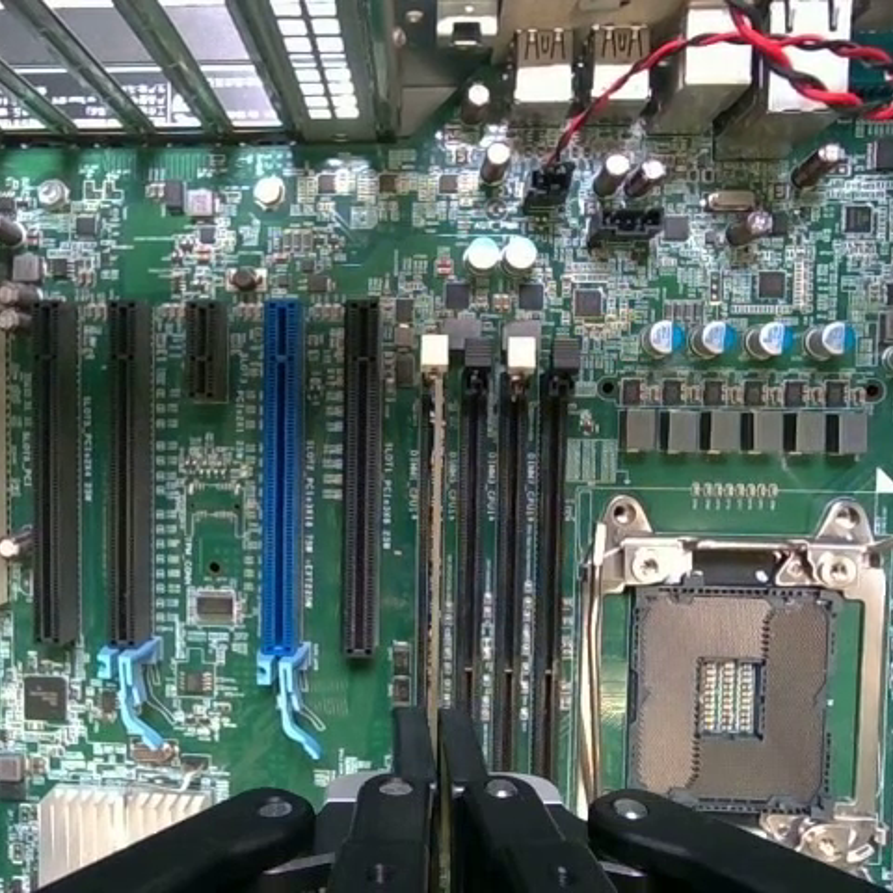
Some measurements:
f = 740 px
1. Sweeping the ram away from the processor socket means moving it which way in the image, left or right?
Left.
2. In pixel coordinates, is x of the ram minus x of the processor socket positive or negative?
Negative.
